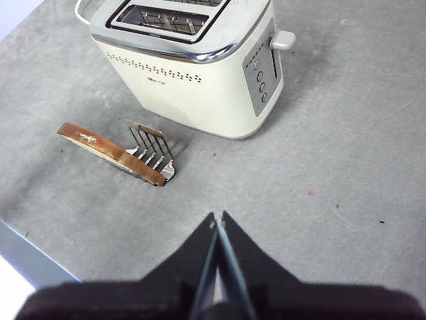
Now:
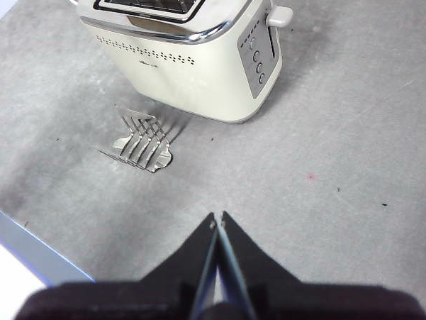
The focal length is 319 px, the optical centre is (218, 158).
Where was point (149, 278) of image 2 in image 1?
on the gripper
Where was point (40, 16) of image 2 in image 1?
[49, 32]
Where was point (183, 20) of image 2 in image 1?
[192, 41]
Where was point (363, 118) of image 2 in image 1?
[361, 138]
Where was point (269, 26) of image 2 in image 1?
[273, 49]
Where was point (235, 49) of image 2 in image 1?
[240, 69]
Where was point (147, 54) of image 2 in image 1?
[156, 71]
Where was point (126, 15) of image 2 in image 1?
[137, 35]
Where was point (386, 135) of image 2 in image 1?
[383, 155]
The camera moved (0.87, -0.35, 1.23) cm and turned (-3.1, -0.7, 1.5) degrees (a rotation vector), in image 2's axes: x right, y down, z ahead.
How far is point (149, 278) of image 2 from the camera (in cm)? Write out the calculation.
Same point in image 1: it moves with the camera, so can't triangulate
Depth ≈ 8.1 cm
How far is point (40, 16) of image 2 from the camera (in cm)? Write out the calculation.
Same point in image 1: (49, 32)
Lens distortion: small
With the camera's turn undone = (49, 32) rotated by (3.1, 0.7, -1.5) degrees = (47, 17)
Disparity in x = 47 - 40 = 7 px, too small to triangulate
Depth ≈ 80.4 cm
